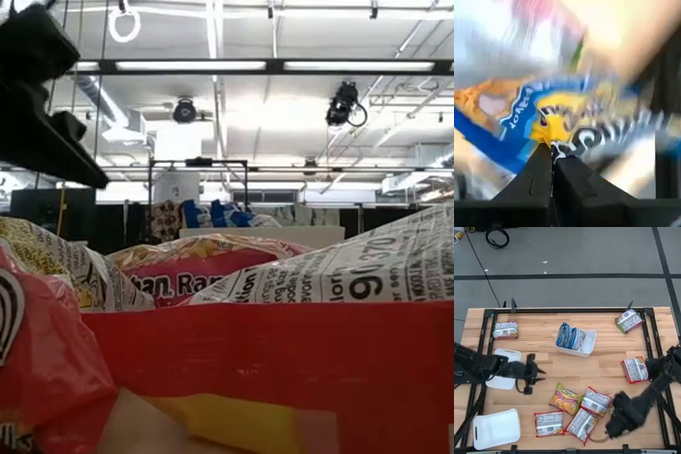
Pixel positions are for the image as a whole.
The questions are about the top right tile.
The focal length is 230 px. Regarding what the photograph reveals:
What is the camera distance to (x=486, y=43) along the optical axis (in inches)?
7.67

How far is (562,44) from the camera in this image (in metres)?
0.23

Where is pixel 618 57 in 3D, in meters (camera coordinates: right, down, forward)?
(0.056, -0.064, 0.271)

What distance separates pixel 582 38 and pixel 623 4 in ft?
0.17

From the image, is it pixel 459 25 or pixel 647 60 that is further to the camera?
pixel 647 60

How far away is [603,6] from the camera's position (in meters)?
0.23

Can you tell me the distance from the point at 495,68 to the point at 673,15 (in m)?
0.21

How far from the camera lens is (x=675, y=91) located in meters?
0.30

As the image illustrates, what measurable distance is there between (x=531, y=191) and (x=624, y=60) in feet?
0.80

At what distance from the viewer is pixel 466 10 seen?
17.5 cm

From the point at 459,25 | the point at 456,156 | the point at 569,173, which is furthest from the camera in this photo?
the point at 456,156

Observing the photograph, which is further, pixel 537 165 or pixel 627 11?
pixel 627 11

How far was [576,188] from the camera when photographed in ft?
0.22

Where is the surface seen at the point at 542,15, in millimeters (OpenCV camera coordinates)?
(-23, -90, 206)

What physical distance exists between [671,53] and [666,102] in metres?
0.06

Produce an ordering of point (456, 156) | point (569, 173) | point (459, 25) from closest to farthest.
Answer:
point (569, 173), point (459, 25), point (456, 156)

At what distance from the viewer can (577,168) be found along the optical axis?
7.8 centimetres

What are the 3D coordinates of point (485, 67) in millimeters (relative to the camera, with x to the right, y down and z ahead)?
(-77, -44, 205)

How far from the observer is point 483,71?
20.7 centimetres

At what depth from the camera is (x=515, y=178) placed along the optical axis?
0.07 meters

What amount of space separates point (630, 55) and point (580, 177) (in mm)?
233

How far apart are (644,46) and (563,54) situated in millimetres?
103

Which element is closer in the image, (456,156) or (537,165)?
(537,165)
